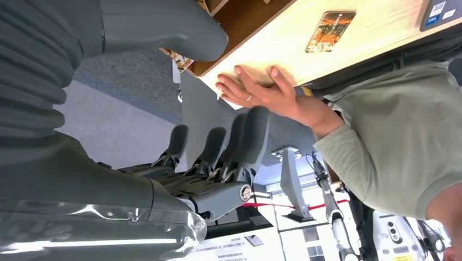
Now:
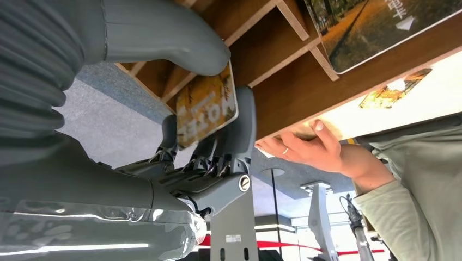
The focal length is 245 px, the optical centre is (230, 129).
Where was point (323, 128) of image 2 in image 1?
[278, 74]
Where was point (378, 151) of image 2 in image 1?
[332, 103]
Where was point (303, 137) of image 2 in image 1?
[263, 85]
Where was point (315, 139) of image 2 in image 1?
[273, 86]
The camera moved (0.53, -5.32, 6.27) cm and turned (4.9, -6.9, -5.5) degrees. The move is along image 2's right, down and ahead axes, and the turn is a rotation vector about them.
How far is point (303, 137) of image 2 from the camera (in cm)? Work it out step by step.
Same point in image 1: (263, 85)
Lens distortion: small
Without the rotation = (263, 85) rotated by (-4.9, 6.9, 5.5) degrees = (296, 110)
Parallax in y = 110 - 137 = -27 px
Pixels from centre = 110 - 129 = -19 px
Depth = (focal length × move down - pixels from centre × move ahead) / parallax = (245 × (-5.32) - (-19) × 6.27) / (-27) = (-1303.4 - (-119.13)) / (-27) = -1184.27 / (-27) = 43.9 cm
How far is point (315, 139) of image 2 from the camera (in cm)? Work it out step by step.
Same point in image 1: (273, 86)
Lens distortion: small
Without the rotation = (273, 86) rotated by (-4.9, 6.9, 5.5) degrees = (307, 112)
Parallax in y = 112 - 139 = -27 px
Pixels from centre = 112 - 129 = -17 px
Depth = (focal length × move down - pixels from centre × move ahead) / parallax = (245 × (-5.32) - (-17) × 6.27) / (-27) = (-1303.4 - (-106.59)) / (-27) = -1196.81 / (-27) = 44.3 cm
